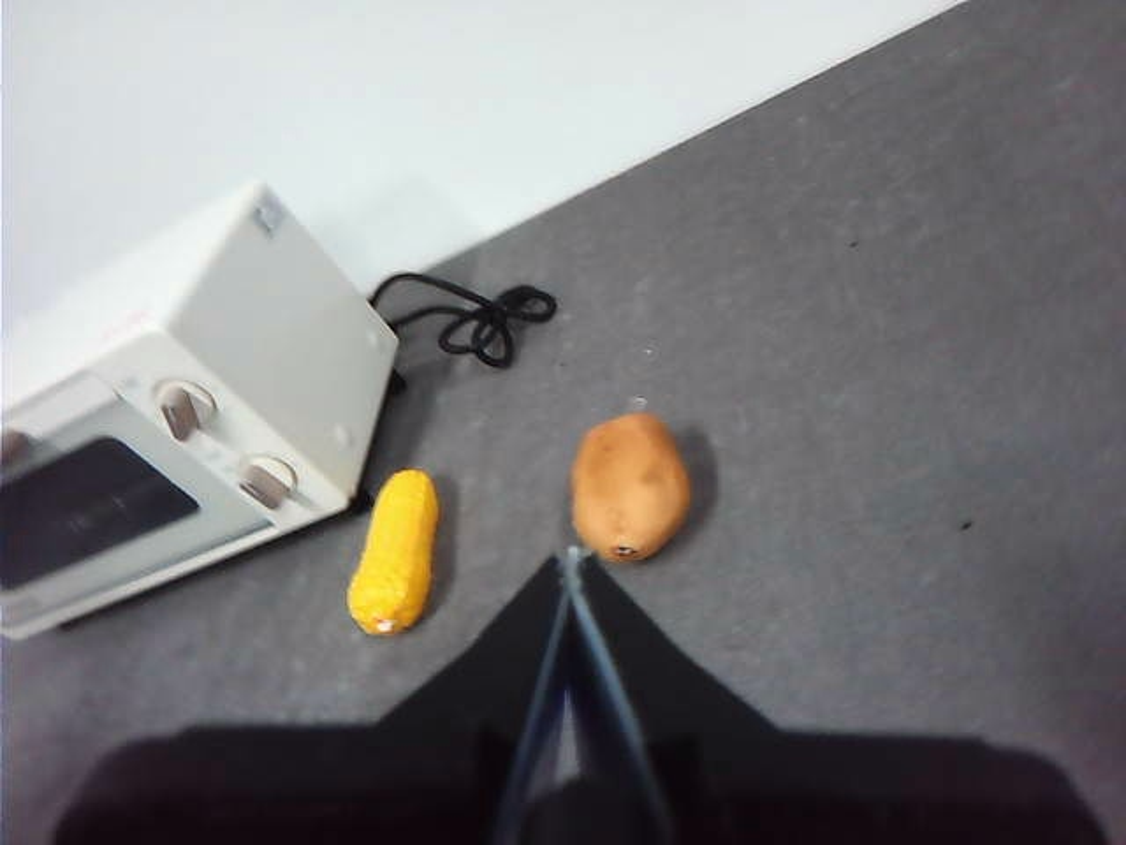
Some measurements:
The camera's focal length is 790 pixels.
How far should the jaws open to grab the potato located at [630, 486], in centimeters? To fit around the potato located at [630, 486], the fingers should spread 6.4 cm.
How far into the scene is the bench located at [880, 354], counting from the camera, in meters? From the viewpoint of this photo, the bench located at [880, 354] is 0.454 m away.
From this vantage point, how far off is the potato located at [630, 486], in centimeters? The potato located at [630, 486] lies at roughly 40.7 cm from the camera.
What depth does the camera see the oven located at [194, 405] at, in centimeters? The oven located at [194, 405] lies at roughly 49.8 cm from the camera.
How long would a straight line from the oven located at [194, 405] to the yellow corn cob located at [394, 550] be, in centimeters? Between the oven located at [194, 405] and the yellow corn cob located at [394, 550], the distance is 15.6 cm.
